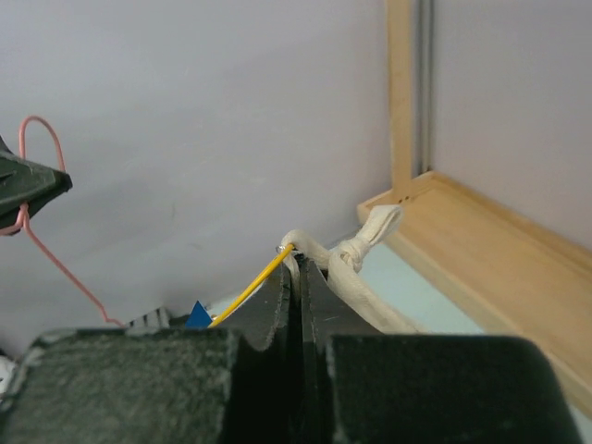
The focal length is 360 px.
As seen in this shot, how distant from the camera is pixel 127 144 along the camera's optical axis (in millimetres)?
610

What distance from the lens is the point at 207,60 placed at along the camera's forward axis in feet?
1.97

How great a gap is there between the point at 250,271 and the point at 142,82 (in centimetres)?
46.8

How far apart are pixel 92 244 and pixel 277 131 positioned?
1.348 feet

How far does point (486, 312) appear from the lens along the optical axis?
59.8cm

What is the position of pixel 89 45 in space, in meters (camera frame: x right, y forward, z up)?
(-0.307, 0.520, 0.260)

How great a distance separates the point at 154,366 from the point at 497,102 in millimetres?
793

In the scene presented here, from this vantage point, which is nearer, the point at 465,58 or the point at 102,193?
the point at 102,193

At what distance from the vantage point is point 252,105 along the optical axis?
67.3cm

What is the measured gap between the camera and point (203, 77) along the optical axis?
24.04 inches

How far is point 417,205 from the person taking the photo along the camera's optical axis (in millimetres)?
911

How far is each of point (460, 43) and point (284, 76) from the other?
0.35 meters

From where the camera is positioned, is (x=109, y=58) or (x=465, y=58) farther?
(x=465, y=58)

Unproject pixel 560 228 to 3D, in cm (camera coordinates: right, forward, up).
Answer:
(49.3, 67.9, -0.9)

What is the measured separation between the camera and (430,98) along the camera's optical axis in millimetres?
825

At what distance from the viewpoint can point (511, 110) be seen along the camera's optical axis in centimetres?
66.1

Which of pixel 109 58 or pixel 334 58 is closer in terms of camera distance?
pixel 109 58

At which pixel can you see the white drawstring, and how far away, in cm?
(356, 251), 15.7 cm
